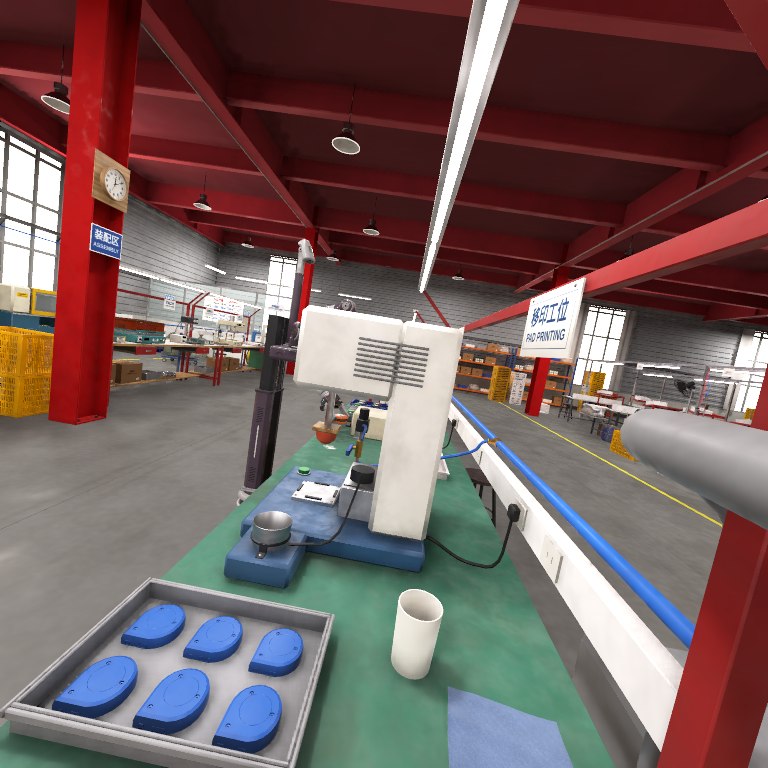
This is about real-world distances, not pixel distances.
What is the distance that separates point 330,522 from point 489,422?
25.178 ft

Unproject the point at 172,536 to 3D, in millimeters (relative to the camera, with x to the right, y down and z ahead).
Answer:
(-1241, 895, 2103)

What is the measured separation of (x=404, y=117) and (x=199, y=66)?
9.237 feet

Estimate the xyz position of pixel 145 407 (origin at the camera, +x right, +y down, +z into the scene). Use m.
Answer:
(-3.139, 0.309, 4.719)

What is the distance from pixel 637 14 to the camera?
10.336 feet

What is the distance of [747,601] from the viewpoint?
300mm

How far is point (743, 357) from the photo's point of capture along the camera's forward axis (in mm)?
14415

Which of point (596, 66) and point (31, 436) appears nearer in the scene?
point (31, 436)

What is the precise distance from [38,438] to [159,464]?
1.17 meters

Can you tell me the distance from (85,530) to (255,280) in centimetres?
1362.9

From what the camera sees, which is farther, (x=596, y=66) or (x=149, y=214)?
(x=149, y=214)

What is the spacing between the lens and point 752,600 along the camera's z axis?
11.75 inches

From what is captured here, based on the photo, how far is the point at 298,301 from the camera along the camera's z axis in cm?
226.8

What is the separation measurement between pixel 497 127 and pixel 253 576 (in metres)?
6.43

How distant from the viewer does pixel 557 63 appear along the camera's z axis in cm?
433.9

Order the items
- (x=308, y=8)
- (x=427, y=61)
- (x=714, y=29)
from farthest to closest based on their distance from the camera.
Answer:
(x=427, y=61), (x=308, y=8), (x=714, y=29)

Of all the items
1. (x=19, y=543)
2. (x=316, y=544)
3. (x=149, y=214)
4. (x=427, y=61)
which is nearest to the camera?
(x=316, y=544)

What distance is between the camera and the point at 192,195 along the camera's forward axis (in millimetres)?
10628

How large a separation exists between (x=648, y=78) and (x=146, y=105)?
8.14m

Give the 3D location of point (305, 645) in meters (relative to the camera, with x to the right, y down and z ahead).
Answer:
(-0.125, 0.418, 0.573)

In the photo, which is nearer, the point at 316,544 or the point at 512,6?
the point at 512,6

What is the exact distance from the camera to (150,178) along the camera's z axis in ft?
34.25

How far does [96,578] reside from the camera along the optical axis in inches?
66.63
